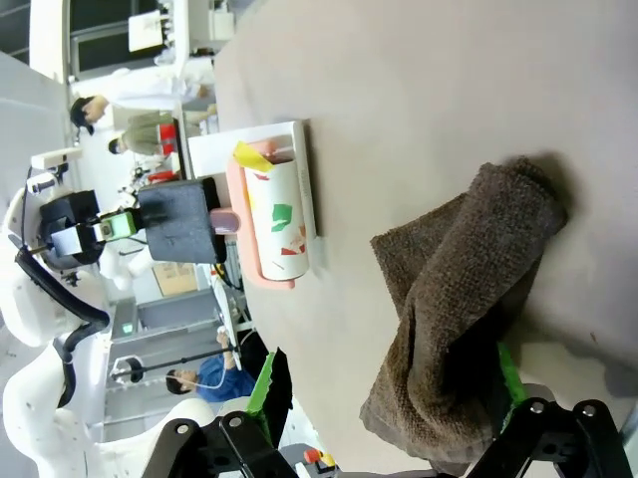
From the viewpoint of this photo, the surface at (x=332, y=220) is 0.29 m away.
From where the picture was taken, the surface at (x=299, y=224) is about 0.31 m away.
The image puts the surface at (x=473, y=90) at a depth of 0.13 m.
